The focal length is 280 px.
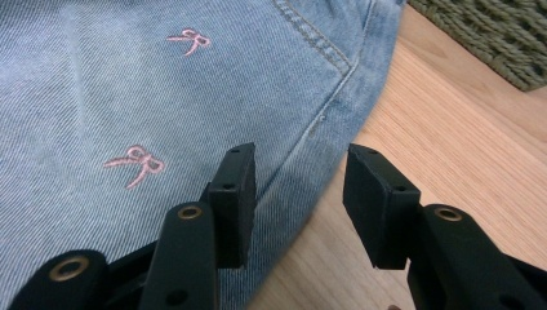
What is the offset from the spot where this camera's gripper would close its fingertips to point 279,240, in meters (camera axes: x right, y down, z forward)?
(-0.006, 0.028, 0.001)

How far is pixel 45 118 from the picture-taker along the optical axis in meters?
0.097

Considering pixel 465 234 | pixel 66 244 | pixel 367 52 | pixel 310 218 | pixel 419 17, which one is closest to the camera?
pixel 465 234

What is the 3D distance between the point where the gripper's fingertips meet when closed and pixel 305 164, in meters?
0.019

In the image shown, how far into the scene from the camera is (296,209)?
0.396 ft

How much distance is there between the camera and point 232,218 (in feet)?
0.237

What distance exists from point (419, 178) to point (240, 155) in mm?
100

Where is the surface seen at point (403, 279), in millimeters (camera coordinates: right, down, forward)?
(55, 53, 118)

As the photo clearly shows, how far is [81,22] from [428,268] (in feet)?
0.575

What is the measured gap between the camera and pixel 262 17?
6.22 inches

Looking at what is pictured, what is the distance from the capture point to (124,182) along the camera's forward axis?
0.092 meters

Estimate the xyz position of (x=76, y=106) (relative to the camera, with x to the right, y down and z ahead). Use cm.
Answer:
(-7.1, -1.7, 10.0)

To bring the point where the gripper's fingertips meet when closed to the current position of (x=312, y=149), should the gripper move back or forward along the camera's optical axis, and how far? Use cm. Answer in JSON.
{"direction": "forward", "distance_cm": 2.2}

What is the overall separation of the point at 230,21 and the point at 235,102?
0.052 meters

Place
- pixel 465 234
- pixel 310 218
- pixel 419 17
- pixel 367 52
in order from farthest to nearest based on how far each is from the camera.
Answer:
1. pixel 419 17
2. pixel 367 52
3. pixel 310 218
4. pixel 465 234

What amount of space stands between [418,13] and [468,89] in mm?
67

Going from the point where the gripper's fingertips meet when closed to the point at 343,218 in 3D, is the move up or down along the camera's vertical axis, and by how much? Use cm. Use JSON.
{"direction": "down", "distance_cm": 2.2}

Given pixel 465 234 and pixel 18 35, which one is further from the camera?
pixel 18 35

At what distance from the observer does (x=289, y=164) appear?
5.05 inches

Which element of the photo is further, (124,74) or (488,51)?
(488,51)

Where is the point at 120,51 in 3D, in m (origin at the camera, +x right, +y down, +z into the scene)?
(-0.074, -0.050, 0.135)

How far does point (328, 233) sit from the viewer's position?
12.1cm

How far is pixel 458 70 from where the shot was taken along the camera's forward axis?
0.182 metres

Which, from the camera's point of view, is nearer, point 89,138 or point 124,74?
point 89,138

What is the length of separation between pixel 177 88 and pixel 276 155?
0.054 meters

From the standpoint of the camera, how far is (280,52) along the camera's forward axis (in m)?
0.151

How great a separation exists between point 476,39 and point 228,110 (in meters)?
0.175
